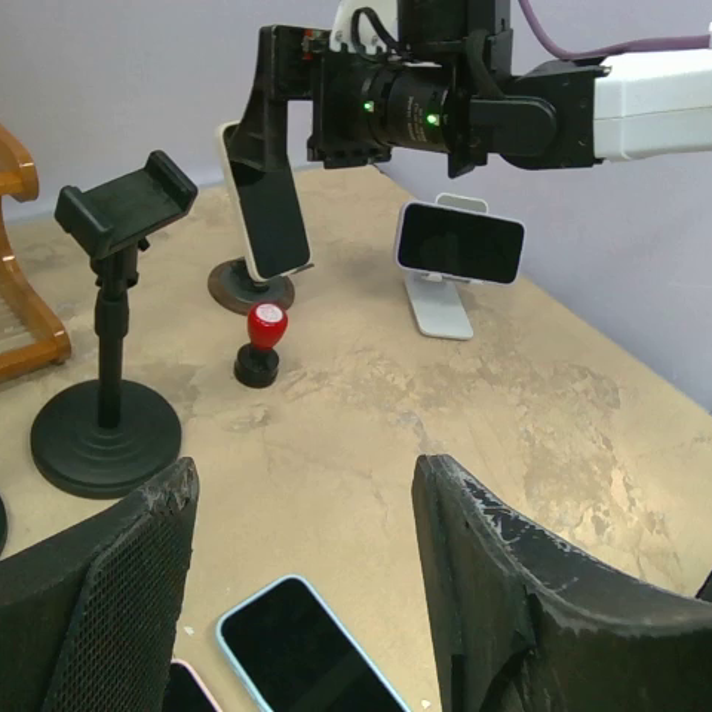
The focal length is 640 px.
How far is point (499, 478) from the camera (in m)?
0.588
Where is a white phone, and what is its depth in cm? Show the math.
Location: (459, 244)
Endpoints: (398, 234), (521, 254)
Span in the image = sqrt((521 - 398)^2 + (254 - 234)^2) = 125 px
Real span: about 14.5 cm
Depth = focal length * real span / span in the image = 640 * 14.5 / 125 = 74.2 cm
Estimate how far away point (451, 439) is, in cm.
60.9
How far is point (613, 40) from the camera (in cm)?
74.5
